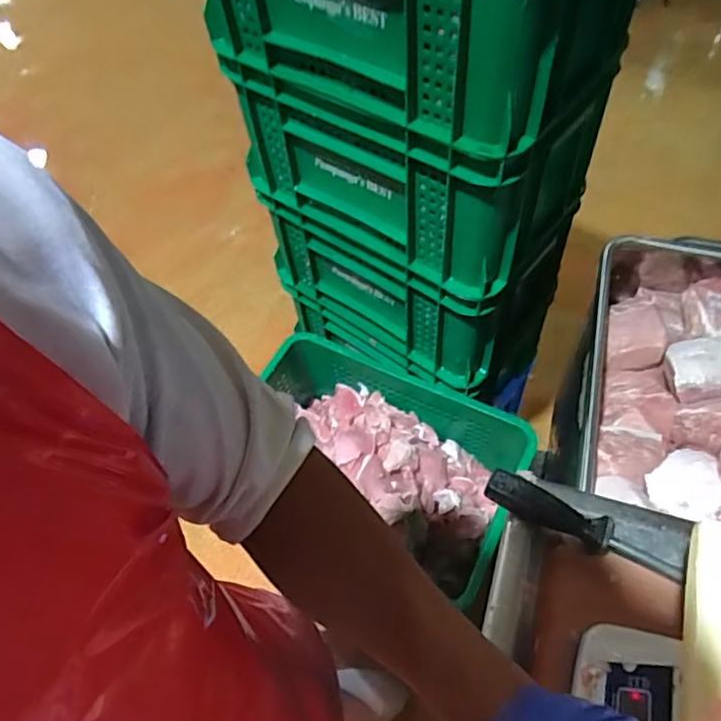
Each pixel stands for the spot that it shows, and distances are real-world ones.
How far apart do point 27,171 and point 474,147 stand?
56.3cm

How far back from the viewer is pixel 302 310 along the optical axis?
1325 millimetres

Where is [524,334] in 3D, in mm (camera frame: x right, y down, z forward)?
(349, -56, 1232)

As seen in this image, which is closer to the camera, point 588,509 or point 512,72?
point 588,509

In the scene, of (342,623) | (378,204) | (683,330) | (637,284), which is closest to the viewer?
(342,623)

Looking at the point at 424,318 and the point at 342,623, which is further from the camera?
the point at 424,318

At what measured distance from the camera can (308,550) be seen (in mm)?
397

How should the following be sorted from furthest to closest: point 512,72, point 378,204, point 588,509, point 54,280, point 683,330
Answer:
1. point 683,330
2. point 378,204
3. point 512,72
4. point 588,509
5. point 54,280

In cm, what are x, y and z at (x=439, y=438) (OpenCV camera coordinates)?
(16.2, 15.9, 118.6)

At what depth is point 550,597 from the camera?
1.880 feet

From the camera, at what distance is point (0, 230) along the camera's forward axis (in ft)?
0.67

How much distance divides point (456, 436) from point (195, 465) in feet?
2.99

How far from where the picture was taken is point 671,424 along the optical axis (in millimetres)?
920

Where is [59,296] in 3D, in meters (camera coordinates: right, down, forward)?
(-0.113, -0.024, 0.222)

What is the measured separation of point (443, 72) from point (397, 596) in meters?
0.56

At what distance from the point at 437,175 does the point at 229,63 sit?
15.05 inches

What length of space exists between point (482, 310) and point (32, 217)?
30.05 inches

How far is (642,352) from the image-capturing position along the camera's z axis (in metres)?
0.98

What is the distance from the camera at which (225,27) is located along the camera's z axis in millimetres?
828

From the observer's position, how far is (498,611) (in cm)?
54.5

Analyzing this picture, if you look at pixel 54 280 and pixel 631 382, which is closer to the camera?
pixel 54 280

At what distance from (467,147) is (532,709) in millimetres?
577

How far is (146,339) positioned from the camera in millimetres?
277
